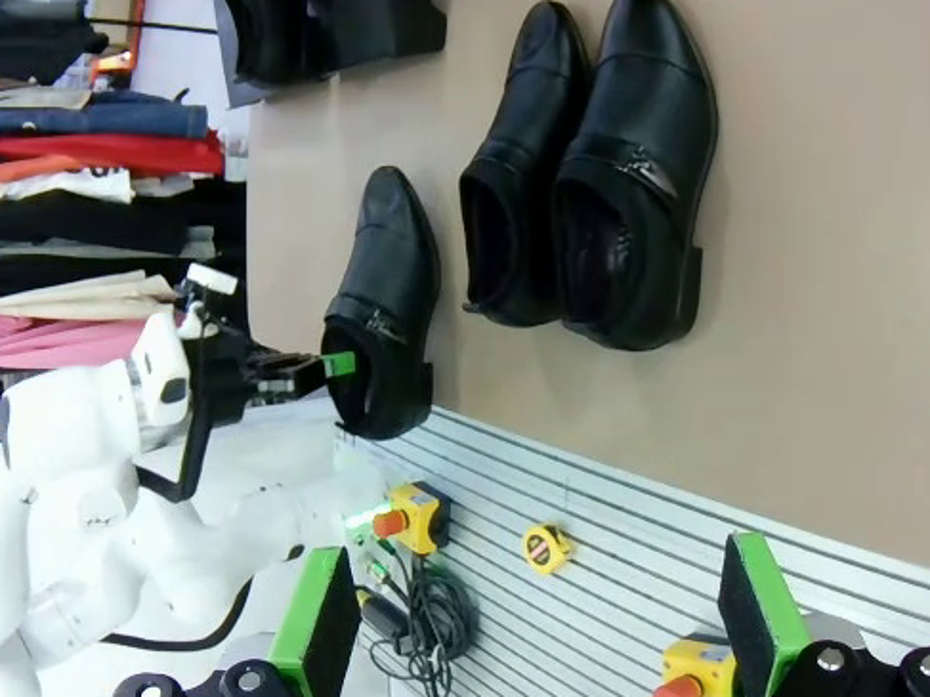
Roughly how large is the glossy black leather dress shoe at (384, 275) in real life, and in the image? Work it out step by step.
Actual span ≈ 27.9 cm
Endpoints: (372, 438), (392, 168)
Span in pixels = √((392 − 372)² + (438 − 168)²) = 271 px
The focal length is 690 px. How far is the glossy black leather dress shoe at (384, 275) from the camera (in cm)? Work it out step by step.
Distance = focal length × actual span ÷ span in pixels = 690 × 27.9 ÷ 271 = 71.0 cm
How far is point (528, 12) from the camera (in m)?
0.583
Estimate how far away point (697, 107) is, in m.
0.452
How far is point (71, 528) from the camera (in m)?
0.508
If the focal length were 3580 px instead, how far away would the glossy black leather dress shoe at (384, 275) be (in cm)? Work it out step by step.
Distance = focal length × actual span ÷ span in pixels = 3580 × 27.9 ÷ 271 = 368.6 cm
